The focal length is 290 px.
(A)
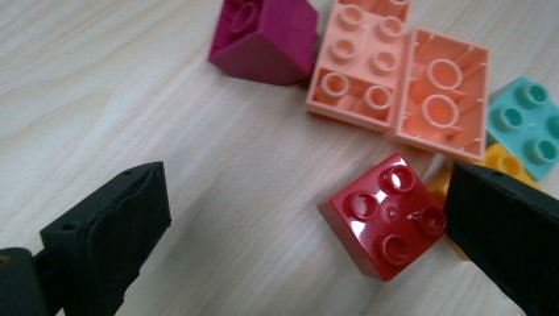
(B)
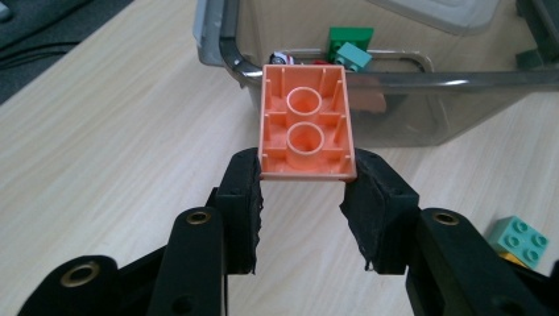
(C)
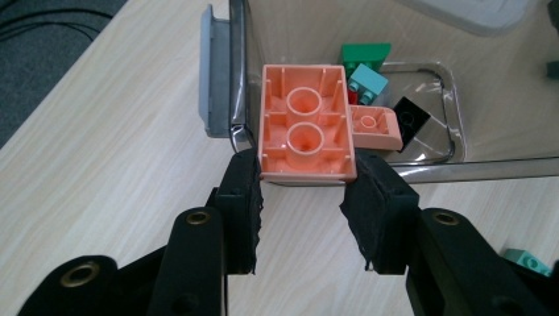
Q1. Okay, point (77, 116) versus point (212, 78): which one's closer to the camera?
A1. point (212, 78)

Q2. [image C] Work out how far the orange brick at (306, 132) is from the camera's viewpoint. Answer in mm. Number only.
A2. 102

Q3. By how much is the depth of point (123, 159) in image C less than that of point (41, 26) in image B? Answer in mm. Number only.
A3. 860

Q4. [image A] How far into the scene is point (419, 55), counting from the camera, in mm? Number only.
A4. 115

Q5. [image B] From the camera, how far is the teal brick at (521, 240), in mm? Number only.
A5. 237

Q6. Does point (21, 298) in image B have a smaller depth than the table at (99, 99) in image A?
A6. No

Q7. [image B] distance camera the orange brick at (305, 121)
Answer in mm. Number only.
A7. 106

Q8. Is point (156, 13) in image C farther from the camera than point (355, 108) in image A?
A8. Yes

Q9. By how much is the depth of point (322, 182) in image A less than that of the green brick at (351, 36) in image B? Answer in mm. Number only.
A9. 186

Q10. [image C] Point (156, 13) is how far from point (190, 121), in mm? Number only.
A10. 143

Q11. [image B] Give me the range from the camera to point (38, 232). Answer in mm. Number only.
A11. 256

